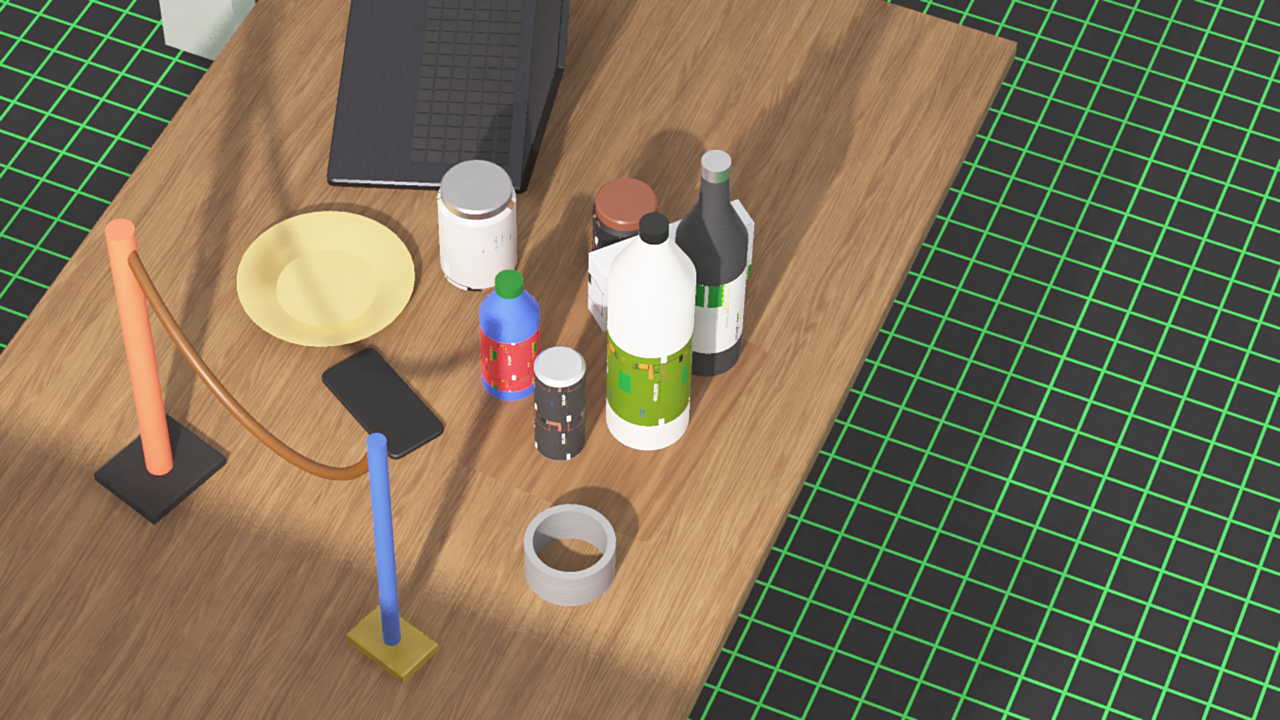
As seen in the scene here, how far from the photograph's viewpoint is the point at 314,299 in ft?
10.97

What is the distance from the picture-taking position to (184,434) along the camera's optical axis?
3.21 metres

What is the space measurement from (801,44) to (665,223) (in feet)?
2.17

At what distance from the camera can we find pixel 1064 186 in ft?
14.70

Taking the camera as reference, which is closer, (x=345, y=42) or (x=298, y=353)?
(x=298, y=353)

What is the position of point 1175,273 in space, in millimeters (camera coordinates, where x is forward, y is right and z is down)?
(4381, 766, -124)

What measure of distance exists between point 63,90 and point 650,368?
1.73 m

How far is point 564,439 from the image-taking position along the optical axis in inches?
125.33

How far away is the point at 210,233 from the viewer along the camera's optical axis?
3.41 m

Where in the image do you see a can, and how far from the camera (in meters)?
[559,403], 3.135 meters

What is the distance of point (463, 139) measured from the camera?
11.438ft

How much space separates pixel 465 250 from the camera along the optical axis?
10.833 feet

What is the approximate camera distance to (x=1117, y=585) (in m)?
4.04

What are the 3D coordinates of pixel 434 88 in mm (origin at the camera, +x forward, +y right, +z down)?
(3536, -237, -313)

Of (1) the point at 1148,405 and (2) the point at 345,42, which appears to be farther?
(1) the point at 1148,405

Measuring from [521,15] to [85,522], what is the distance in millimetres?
850

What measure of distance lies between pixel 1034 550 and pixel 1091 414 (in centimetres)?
25.0

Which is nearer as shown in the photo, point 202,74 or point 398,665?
point 398,665
